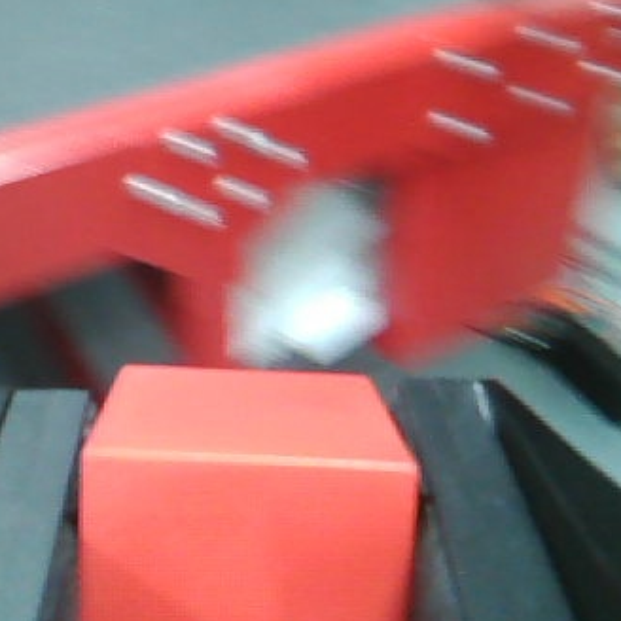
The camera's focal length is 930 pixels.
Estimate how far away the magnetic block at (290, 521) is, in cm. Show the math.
Real span ≈ 3.3 cm
Edge pixels: (80, 521), (417, 521)
Apparent span = 417 − 80 = 337 px
Distance = focal length × real span / apparent span = 930 × 3.3 / 337 = 9.1 cm
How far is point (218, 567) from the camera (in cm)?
9.1
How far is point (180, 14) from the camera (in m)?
0.665
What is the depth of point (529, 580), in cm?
7.9
